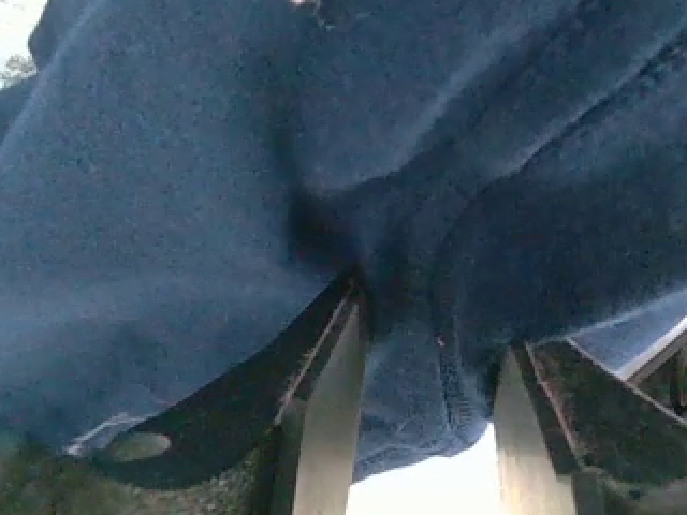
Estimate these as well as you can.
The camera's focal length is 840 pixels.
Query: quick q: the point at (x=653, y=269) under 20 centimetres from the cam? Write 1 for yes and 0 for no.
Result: 1
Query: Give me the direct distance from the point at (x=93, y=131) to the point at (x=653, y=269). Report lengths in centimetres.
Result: 9.2 centimetres
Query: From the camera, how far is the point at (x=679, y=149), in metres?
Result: 0.110 metres
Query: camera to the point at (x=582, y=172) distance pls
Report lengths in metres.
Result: 0.117 metres
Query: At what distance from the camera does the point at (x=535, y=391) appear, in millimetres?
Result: 95 millimetres
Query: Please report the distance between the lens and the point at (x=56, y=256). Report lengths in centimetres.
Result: 16.6 centimetres
